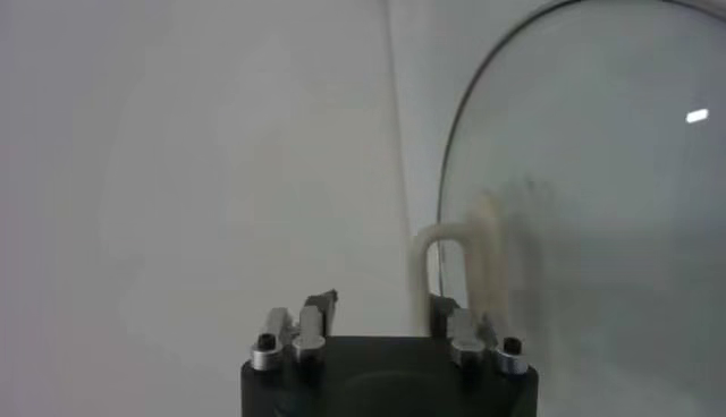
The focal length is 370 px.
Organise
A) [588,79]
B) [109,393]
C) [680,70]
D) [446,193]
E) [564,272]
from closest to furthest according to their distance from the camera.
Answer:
[680,70], [588,79], [564,272], [446,193], [109,393]

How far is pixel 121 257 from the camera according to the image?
0.430 metres

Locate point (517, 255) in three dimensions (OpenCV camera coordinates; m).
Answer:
(0.098, 0.029, 0.239)

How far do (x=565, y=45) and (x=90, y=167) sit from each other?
495 millimetres

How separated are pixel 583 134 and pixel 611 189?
28mm

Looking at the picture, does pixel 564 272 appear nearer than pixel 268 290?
Yes

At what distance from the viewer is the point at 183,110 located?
0.459 meters

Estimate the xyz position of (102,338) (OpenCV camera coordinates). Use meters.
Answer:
(-0.297, 0.145, 0.418)

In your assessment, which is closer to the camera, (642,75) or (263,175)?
(642,75)

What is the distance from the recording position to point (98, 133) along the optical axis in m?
0.442

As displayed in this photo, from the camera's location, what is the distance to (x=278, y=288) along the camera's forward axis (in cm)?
45.1

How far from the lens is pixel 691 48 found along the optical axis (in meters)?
0.117

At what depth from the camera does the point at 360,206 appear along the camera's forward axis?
0.476m

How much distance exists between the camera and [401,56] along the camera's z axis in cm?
42.5

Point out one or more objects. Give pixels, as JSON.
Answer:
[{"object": "glass", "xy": [602, 170]}, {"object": "handle", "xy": [455, 255]}]

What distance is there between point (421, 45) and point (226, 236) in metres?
0.305

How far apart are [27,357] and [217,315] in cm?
20.1

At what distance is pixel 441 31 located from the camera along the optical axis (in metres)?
0.297
